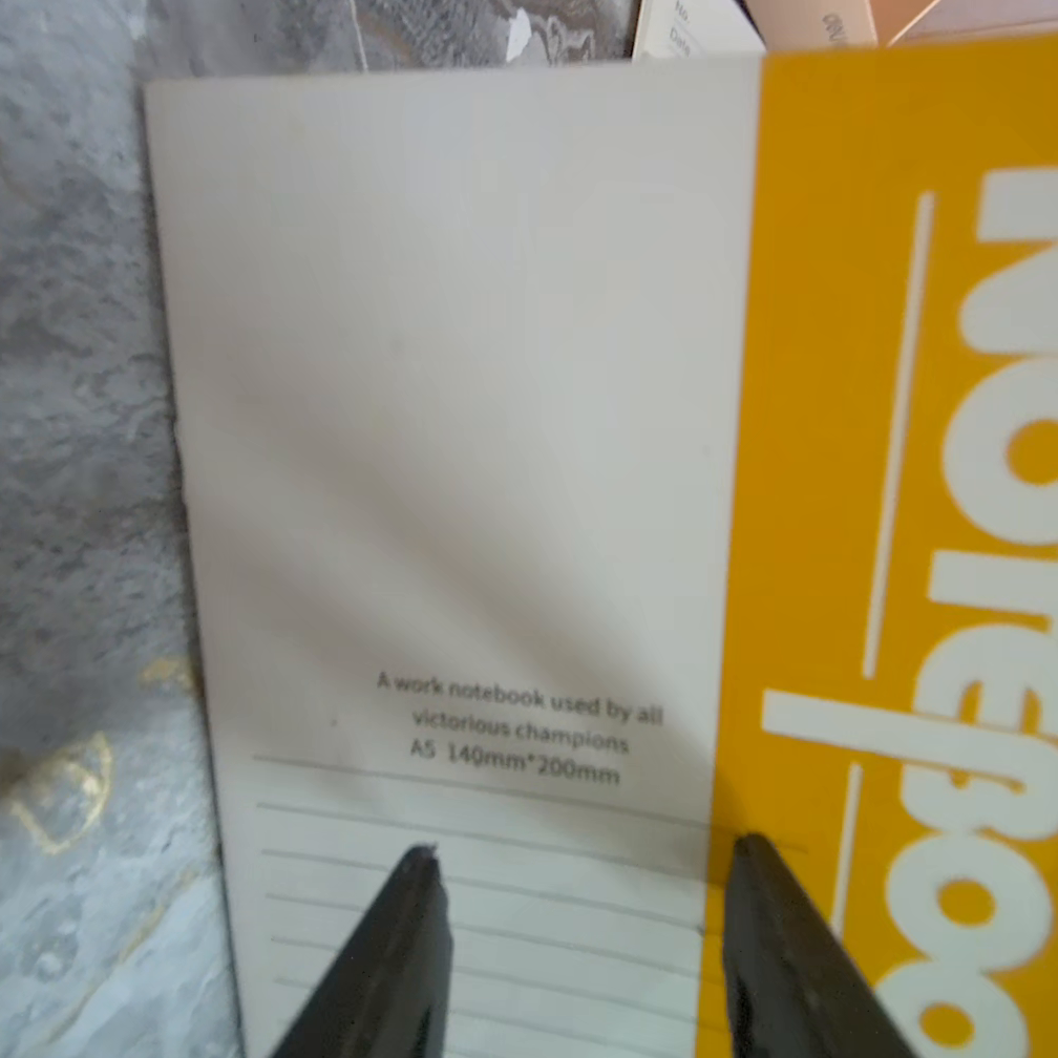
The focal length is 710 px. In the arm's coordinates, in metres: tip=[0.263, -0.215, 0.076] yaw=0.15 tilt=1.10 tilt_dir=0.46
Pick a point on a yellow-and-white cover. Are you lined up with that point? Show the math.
Yellow-and-white cover: at (806, 442)
Going straight down, the gripper lands at: (589, 867)
Offset right in the image ≈ 0.004 m
Offset up in the image ≈ 0.055 m
Image right, in the arm's axes = (cos(yaw), sin(yaw)) = (cos(0.15), sin(0.15)) = (0.989, 0.149)
Image up, in the arm's axes = (-sin(yaw), cos(yaw)) = (-0.149, 0.989)
Move = offset right * image right + offset up * image up = 0.004 * (0.989, 0.149) + 0.055 * (-0.149, 0.989) = (-0.004, 0.055) m
Goal = tip + move = (0.263, -0.215) + (-0.004, 0.055) = (0.259, -0.160) m
Length of the move = sqrt((-0.004)^2 + 0.055^2) = 0.055 m
Lined up (within 0.02 m)? 0.055 >= 0.02, so no
